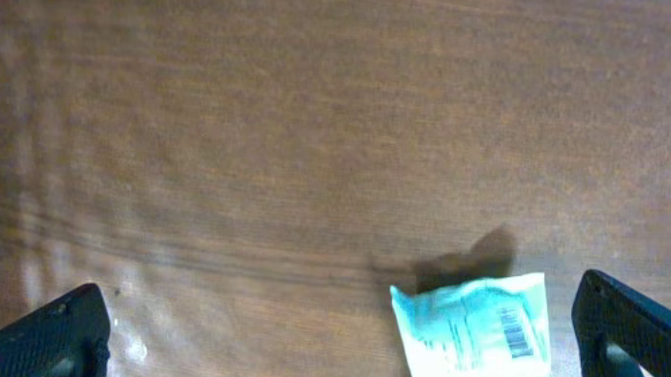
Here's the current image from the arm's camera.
What's the vertical misalignment between the gripper heading and the pale green printed packet, seen in the wrist cam (centimeters)? Answer: down by 9.9 centimetres
Tell me the sideways distance I'd have to cover to line up with the pale green printed packet. (in centimeters) Answer: right by 7.0 centimetres
Give me the fingertip distance to the barcode. (in centimeters) Answer: 15.8 centimetres
